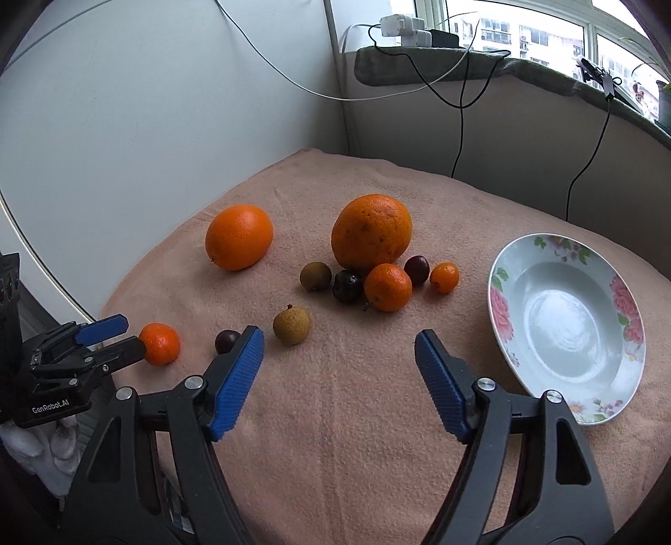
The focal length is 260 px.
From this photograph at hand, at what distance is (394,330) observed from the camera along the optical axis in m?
0.186

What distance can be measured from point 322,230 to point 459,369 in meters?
0.227

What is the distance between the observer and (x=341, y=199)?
0.321m

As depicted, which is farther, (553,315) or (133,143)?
(133,143)

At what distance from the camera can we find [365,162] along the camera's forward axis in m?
0.386

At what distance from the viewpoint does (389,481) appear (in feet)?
0.360

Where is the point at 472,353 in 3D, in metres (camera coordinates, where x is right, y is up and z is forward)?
(0.098, -0.064, 0.160)

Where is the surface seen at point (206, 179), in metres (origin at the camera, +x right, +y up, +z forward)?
(-0.194, 0.127, 0.334)

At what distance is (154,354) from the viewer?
0.543ft

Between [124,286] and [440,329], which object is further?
[124,286]

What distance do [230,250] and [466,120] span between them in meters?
0.419

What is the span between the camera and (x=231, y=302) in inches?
8.98

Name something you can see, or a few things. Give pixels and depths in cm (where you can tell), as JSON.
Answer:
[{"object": "longan", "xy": [292, 325], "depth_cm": 17.9}, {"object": "windowsill", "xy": [482, 67], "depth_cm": 27.3}, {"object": "dark plum", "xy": [227, 341], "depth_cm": 17.8}, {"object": "empty flowered plate", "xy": [562, 327]}]

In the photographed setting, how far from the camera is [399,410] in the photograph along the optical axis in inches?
5.59

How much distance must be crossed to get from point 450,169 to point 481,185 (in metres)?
0.068

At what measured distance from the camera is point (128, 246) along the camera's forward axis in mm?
264

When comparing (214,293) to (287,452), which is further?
(214,293)

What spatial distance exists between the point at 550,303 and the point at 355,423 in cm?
18.9
